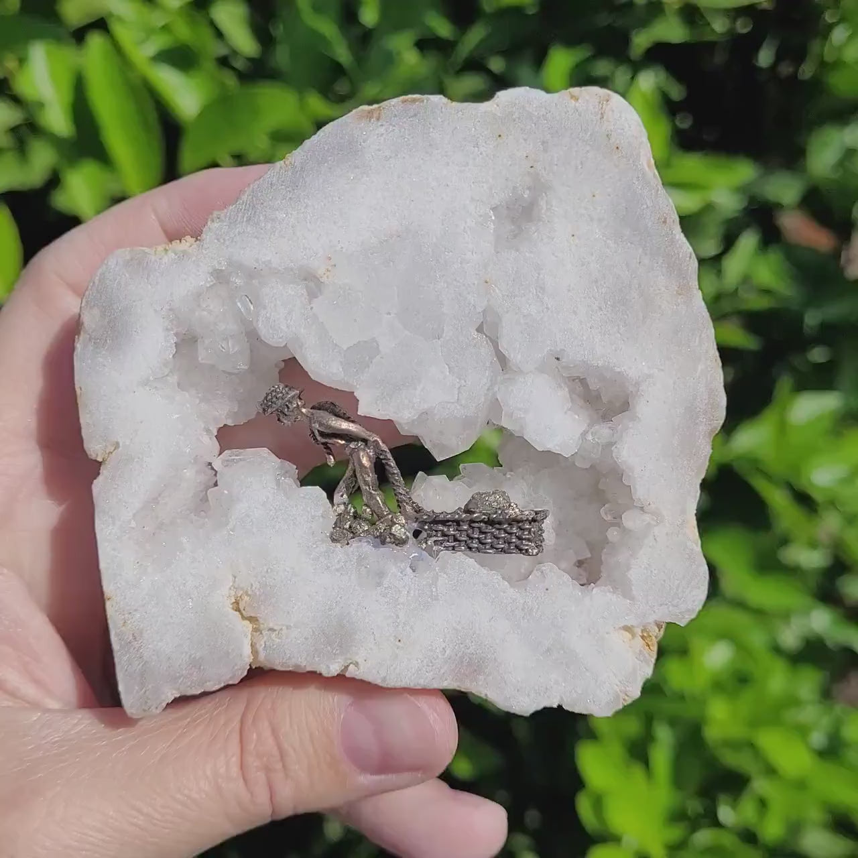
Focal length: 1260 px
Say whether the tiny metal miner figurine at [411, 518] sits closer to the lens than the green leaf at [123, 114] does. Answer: Yes
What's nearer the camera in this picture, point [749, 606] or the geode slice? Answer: geode slice
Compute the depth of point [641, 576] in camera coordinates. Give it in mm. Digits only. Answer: 209
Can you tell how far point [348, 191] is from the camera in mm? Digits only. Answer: 204
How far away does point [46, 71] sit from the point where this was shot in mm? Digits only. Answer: 244
